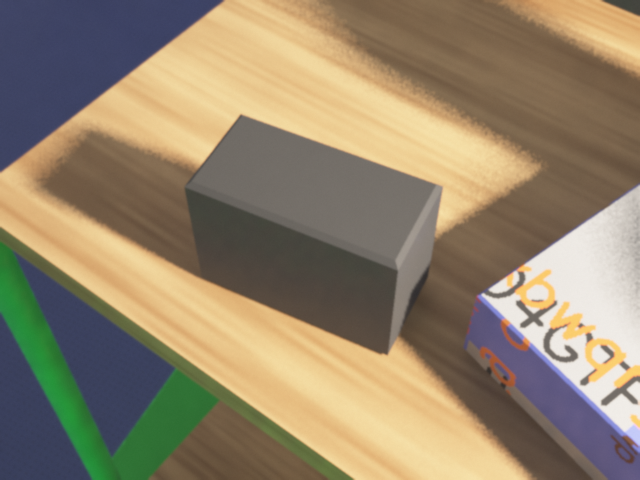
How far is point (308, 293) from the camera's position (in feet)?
0.758

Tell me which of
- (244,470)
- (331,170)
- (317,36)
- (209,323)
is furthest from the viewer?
(244,470)

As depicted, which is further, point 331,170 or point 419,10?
point 419,10

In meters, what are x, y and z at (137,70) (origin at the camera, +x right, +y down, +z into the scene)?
(-0.065, -0.060, 0.308)

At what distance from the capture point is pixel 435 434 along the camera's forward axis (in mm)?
224

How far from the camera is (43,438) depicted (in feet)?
4.695

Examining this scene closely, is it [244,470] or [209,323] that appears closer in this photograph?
[209,323]

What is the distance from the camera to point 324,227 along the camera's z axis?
0.690 feet

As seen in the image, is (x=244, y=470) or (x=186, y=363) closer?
(x=186, y=363)

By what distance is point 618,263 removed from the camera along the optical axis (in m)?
0.223

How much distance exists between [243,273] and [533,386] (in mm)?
82

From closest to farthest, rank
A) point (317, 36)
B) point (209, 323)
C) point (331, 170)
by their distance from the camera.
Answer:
point (331, 170) → point (209, 323) → point (317, 36)

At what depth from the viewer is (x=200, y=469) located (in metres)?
0.499

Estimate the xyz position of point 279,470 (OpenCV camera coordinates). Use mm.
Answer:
(-23, 132, 499)

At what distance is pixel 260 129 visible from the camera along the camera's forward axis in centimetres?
23.0

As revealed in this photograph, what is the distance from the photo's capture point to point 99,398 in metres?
1.475

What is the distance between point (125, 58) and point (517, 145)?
182.7 cm

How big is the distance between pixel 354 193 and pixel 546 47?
136mm

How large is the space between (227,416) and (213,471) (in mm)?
35

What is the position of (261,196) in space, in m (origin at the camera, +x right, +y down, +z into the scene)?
(-0.015, -0.011, 0.216)

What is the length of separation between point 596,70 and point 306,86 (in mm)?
103

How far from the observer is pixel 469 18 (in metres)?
0.325

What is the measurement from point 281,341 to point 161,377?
1302mm
